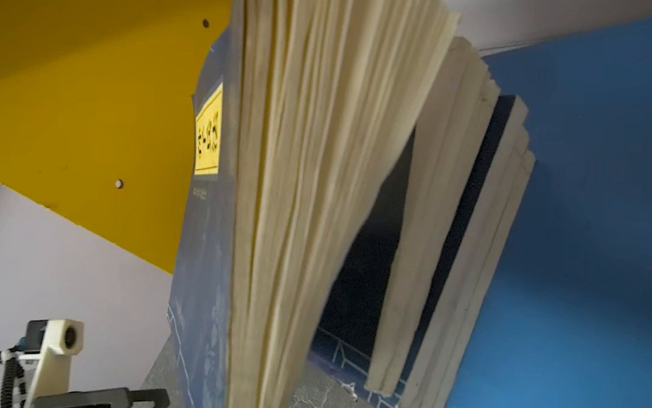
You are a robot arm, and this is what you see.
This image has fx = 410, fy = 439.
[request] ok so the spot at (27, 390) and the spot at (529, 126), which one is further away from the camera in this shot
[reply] the spot at (27, 390)
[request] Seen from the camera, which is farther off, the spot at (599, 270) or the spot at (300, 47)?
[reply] the spot at (599, 270)
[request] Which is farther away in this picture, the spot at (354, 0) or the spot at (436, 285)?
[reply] the spot at (436, 285)
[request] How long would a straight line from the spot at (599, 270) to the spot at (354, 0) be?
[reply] 16.0 centimetres
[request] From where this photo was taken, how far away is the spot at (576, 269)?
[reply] 19.1 centimetres
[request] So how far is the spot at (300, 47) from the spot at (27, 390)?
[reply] 41.4 centimetres
